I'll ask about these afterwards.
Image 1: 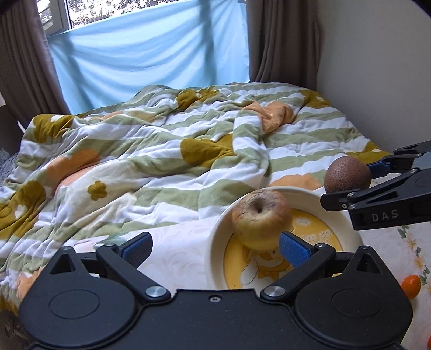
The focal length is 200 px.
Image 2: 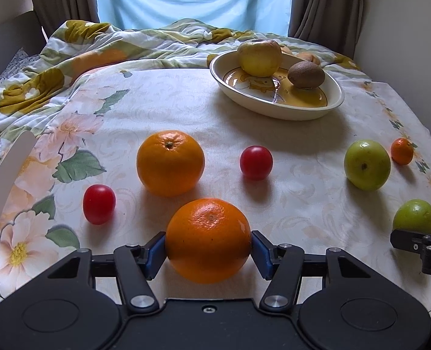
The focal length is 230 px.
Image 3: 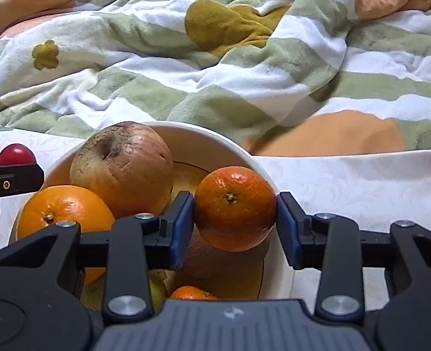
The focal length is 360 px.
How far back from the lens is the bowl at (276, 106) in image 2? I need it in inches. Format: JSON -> {"value_in": 9}
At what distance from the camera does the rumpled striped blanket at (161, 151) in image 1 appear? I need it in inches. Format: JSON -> {"value_in": 25}
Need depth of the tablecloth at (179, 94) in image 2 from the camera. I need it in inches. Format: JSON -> {"value_in": 12}
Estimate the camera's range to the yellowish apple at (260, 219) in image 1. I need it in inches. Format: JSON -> {"value_in": 8}
